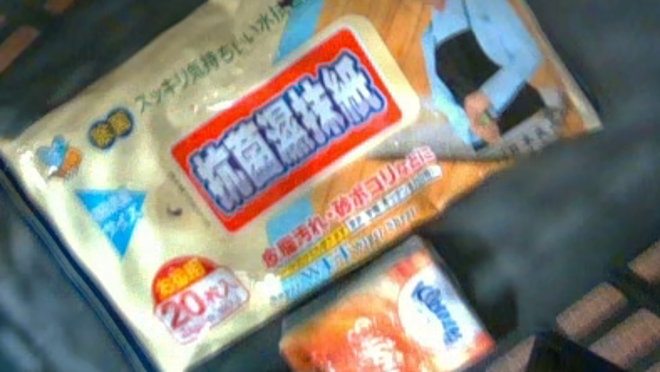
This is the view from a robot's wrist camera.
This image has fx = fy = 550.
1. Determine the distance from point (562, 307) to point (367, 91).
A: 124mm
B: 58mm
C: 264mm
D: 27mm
A: 124mm
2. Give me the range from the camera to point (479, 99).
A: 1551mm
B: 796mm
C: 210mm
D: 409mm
C: 210mm
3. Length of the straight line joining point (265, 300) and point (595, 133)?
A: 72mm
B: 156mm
B: 156mm
